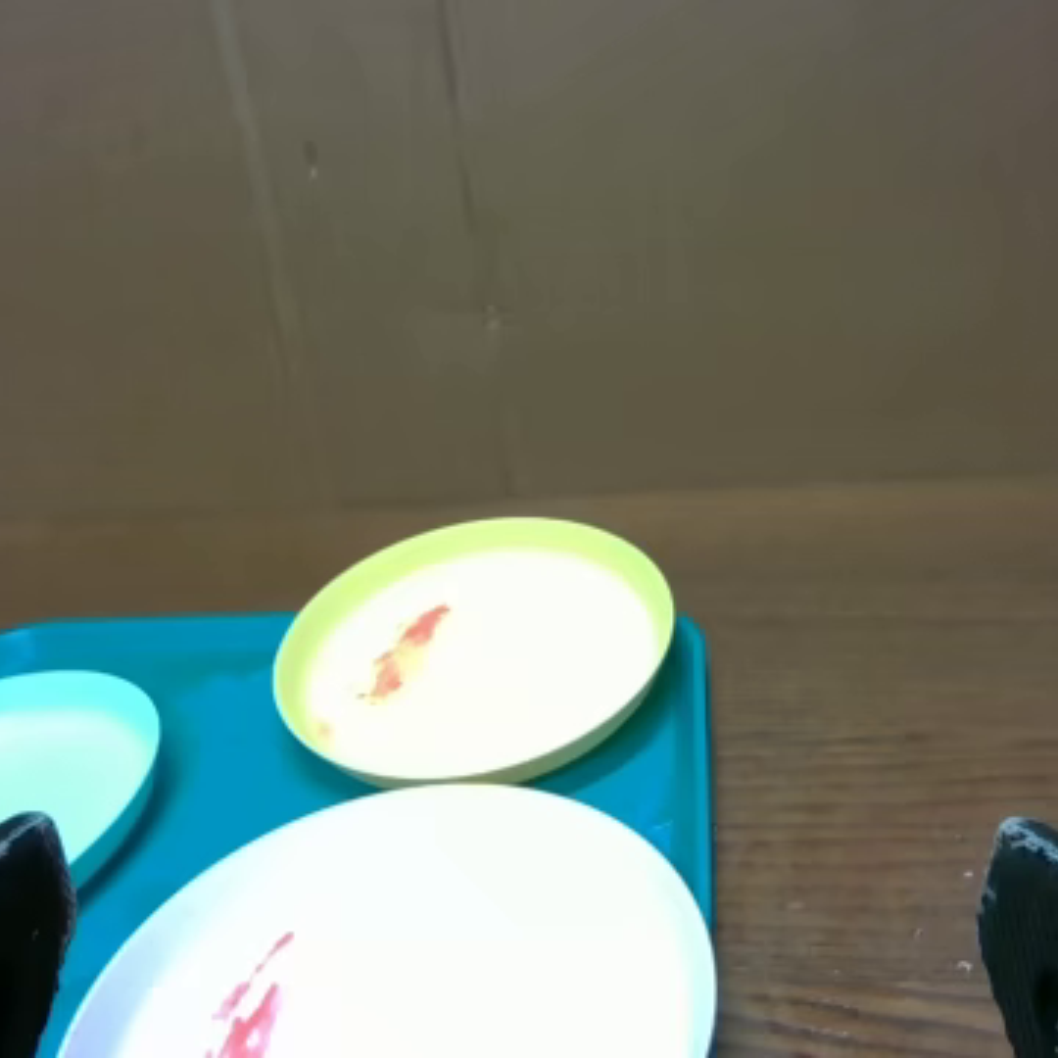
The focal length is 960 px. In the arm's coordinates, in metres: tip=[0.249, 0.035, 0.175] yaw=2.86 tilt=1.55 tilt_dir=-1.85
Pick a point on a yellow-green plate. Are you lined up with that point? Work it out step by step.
Yellow-green plate: pixel (465, 662)
Going straight down, the gripper lands: below the image
Offset right in the image ≈ -0.053 m
Offset up in the image ≈ 0.310 m
Image right, in the arm's axes = (cos(yaw), sin(yaw)) = (cos(2.86), sin(2.86)) = (-0.961, 0.278)
Image up, in the arm's axes = (-sin(yaw), cos(yaw)) = (-0.278, -0.961)
Move = offset right * image right + offset up * image up = -0.053 * (-0.961, 0.278) + 0.310 * (-0.278, -0.961) = (-0.035, -0.313) m
New position = tip + move = (0.249, 0.035) + (-0.035, -0.313) = (0.214, -0.278) m
Distance to move = sqrt((-0.035)^2 + (-0.313)^2) = 0.315 m
Lined up (within 0.02 m)? 0.315 >= 0.02, so no
